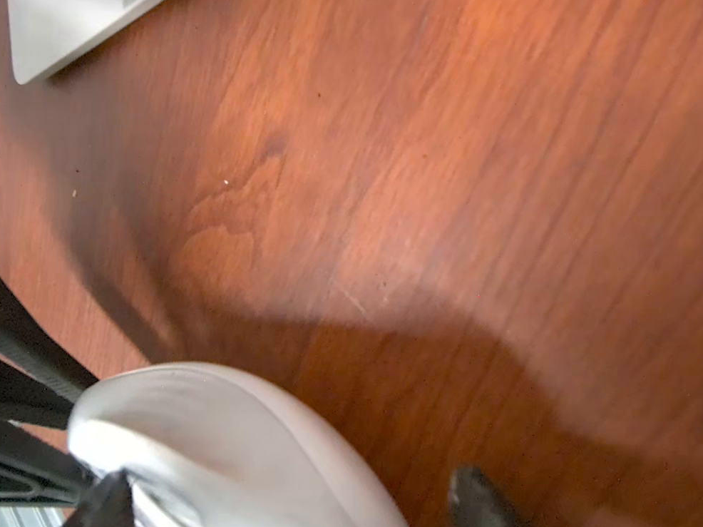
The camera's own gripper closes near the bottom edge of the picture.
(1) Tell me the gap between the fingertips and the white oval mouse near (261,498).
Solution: 1.1 cm
